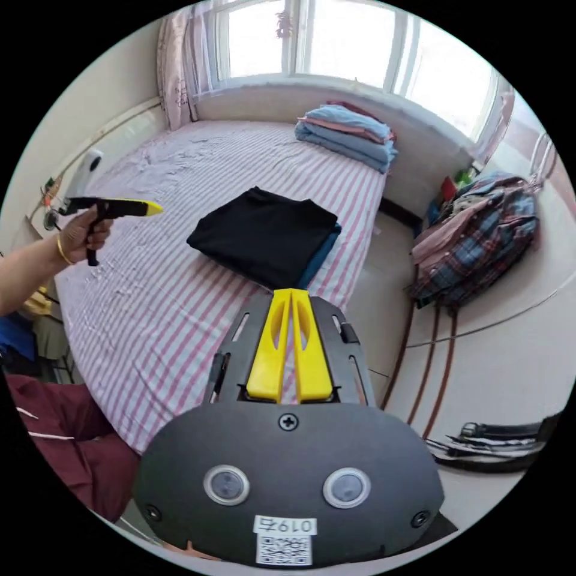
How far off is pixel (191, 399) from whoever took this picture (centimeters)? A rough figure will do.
~40 cm.
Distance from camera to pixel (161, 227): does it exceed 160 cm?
No.
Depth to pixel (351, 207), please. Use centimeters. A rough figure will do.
~71 cm.
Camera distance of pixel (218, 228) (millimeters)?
~583 mm.
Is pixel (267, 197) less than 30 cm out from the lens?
No.
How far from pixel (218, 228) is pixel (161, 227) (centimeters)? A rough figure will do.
~42 cm.
